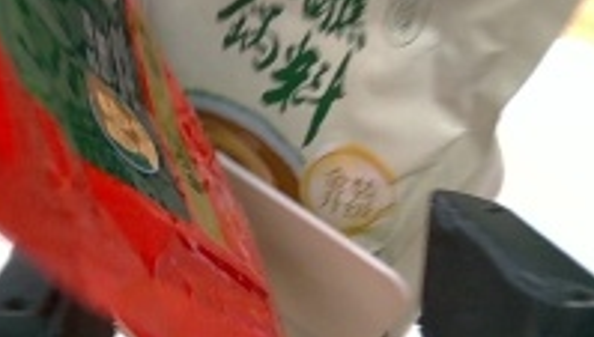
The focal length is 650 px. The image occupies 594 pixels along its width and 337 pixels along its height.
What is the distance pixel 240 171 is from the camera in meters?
0.183

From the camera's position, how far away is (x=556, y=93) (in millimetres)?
301

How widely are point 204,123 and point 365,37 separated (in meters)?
0.063

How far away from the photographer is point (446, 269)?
9.5cm

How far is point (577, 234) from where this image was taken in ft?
0.853

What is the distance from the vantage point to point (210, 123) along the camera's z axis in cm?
20.2

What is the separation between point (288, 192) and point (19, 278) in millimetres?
125

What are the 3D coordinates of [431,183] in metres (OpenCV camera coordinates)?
(0.033, 0.004, 0.170)

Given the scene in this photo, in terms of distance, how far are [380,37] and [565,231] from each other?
5.48 inches

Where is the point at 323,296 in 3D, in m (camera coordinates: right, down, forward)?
(0.007, 0.038, 0.192)

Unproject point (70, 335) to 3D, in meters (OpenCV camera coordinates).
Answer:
(-0.026, 0.019, 0.071)

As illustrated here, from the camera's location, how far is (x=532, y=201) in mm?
266

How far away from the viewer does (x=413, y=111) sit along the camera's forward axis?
0.540 feet

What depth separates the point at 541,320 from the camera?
0.073 m

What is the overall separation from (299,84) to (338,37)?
18mm

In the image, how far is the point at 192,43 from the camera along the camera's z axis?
19.6cm
